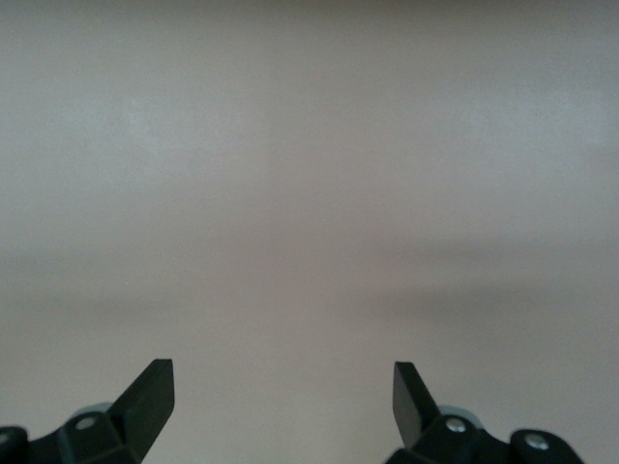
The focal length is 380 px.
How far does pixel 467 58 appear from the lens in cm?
51.8

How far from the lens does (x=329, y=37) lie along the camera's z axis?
51.5 centimetres

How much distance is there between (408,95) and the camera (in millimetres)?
527

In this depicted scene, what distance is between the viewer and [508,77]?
0.52m

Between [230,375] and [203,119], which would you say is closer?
[203,119]

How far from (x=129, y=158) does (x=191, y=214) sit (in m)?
0.12

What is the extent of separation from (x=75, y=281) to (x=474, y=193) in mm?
612

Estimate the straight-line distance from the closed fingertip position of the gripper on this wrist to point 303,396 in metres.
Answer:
0.47

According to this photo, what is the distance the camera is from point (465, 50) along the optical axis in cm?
51.7

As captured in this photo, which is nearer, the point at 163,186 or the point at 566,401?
the point at 163,186

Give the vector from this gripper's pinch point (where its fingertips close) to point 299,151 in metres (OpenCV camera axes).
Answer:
(-0.007, -0.178, 0.375)

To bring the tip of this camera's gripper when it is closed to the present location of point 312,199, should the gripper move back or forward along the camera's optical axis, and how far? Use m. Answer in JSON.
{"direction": "forward", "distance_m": 0.385}

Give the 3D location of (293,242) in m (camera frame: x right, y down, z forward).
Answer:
(-0.027, 0.013, 0.558)

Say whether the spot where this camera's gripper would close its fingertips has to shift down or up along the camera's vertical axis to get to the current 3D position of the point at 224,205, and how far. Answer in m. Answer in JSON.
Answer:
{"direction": "up", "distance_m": 0.101}

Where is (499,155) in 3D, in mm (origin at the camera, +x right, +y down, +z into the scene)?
(271, -113, 537)

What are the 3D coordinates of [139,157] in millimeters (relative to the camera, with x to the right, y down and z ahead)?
(-250, -111, 540)

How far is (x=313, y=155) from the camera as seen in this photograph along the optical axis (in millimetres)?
540

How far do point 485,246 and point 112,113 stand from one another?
57.5cm

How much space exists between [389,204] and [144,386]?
0.47 metres

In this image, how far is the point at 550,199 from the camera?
21.44 inches

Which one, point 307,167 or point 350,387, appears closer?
point 307,167

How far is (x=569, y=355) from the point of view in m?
0.57

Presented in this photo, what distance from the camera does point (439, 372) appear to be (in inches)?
22.89

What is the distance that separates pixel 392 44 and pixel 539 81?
21.4 centimetres

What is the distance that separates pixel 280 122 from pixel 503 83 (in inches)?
12.54
